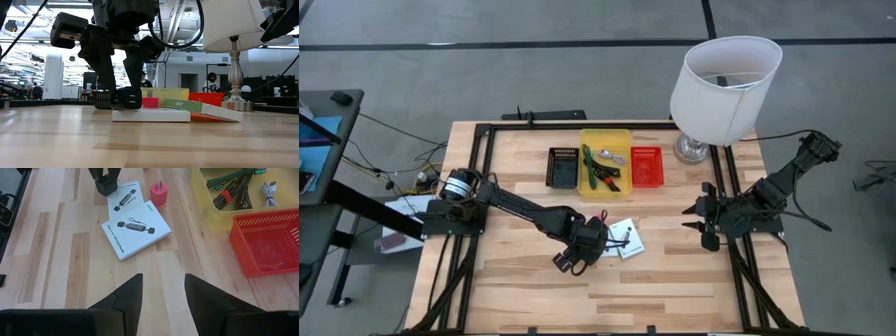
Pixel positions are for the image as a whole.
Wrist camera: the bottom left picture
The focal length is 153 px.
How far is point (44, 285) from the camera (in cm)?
28.3
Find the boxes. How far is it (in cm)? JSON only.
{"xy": [135, 228], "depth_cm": 30.3}
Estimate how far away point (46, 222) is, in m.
0.35
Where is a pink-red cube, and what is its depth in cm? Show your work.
Position in the image: (159, 195)
Edge pixels: (159, 181), (159, 206)
Size in pixels = 206 - 181 = 25 px
True size ≈ 5.5 cm
Distance = focal length × true size / size in pixels = 153 × 5.5 / 25 = 33.7 cm
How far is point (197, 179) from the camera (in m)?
0.34
